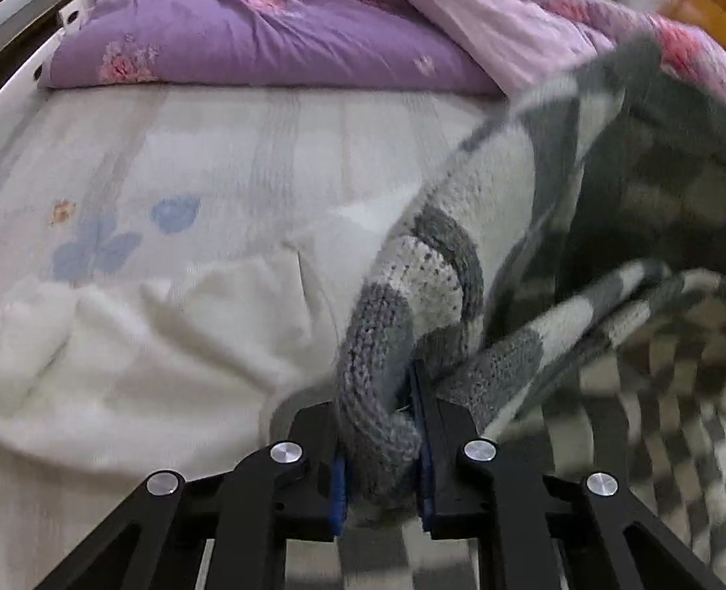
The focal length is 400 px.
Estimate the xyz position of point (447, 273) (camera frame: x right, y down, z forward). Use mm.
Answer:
(21, -5, 102)

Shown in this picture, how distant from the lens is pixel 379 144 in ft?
1.724

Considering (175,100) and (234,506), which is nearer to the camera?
(234,506)

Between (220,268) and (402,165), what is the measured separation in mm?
278

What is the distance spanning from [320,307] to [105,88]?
560 mm

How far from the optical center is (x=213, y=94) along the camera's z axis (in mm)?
541

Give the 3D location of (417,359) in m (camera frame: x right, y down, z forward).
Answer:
(0.014, 0.017, 0.107)

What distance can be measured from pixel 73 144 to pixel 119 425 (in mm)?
429

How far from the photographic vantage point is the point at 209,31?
51.2 cm

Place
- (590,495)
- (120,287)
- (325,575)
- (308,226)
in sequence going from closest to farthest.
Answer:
(590,495)
(325,575)
(120,287)
(308,226)

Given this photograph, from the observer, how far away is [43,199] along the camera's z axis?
39.3 centimetres

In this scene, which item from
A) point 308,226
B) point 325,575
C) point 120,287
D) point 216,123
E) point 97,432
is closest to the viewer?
point 325,575

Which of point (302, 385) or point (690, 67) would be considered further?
point (690, 67)

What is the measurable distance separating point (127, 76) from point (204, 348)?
502 millimetres

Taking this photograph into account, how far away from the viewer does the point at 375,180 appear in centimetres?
48.4

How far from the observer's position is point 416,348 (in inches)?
4.16

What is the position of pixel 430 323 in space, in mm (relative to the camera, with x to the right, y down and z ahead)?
(17, 8, 105)

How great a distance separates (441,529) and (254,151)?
49.9 centimetres

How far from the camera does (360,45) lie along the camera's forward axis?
1.798 feet

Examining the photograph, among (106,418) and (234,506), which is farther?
(106,418)

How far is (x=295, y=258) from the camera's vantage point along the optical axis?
15.20 inches

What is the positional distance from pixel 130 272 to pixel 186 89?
0.347m

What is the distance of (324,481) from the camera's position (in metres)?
0.074
